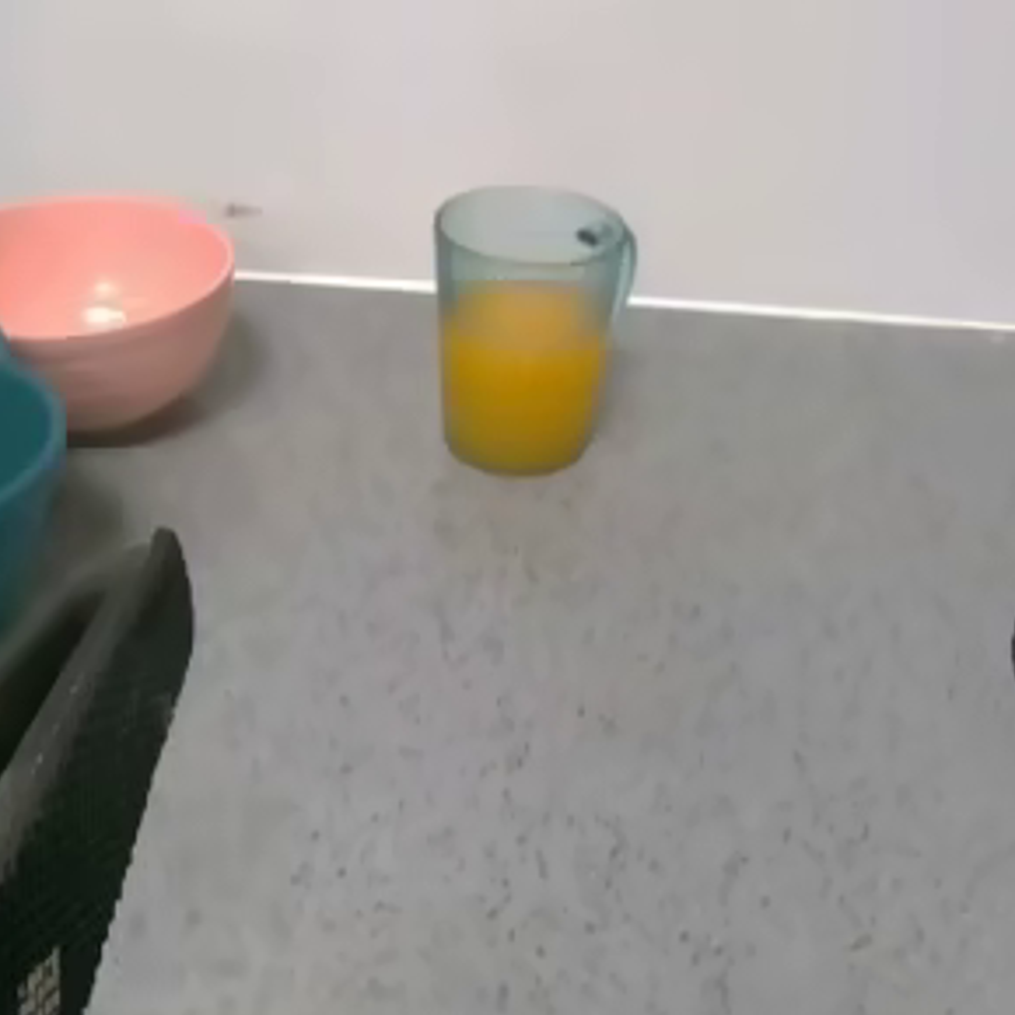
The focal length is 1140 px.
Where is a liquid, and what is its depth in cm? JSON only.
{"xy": [526, 334], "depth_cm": 48.4}
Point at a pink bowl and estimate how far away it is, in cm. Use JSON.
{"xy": [99, 274], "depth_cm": 58.1}
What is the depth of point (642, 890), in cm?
36.9
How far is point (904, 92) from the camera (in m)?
0.60
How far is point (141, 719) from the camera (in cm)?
10.8
